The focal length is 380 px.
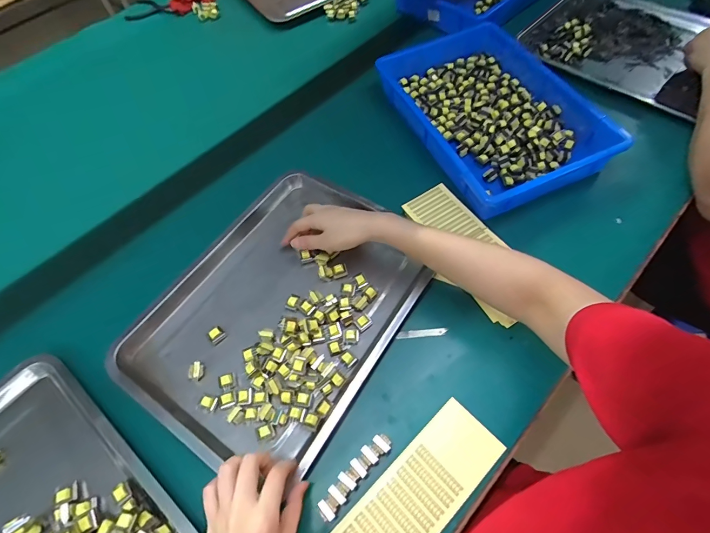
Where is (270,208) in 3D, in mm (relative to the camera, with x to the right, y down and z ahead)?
(-132, -91, 602)

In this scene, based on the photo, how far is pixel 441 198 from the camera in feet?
1.90

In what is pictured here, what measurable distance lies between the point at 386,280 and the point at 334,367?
0.15 m

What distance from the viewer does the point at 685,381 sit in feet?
0.79

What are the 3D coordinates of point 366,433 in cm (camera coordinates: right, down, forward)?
(1.3, 18.8, 43.2)

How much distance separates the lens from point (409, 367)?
1.527 feet

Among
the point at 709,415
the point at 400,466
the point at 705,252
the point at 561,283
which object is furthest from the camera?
the point at 705,252

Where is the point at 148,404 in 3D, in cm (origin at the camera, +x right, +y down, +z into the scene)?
(-23.9, 15.9, 44.3)

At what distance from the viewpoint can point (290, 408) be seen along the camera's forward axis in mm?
439

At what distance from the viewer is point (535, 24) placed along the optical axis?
2.325ft

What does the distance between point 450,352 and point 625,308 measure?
207 millimetres

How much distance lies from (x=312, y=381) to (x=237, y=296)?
0.571 ft

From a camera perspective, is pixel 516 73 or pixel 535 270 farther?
pixel 516 73

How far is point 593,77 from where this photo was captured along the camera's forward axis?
2.288 feet

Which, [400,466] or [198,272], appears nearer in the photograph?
[400,466]

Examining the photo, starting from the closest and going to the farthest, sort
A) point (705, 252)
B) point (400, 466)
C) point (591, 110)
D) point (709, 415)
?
1. point (709, 415)
2. point (400, 466)
3. point (591, 110)
4. point (705, 252)

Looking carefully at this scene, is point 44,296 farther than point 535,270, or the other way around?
point 44,296

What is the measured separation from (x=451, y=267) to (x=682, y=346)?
214 millimetres

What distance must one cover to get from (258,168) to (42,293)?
605 millimetres

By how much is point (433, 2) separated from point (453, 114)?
11.83 inches

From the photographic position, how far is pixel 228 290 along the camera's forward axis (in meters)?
0.55

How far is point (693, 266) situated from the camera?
652 mm

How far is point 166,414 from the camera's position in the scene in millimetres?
437
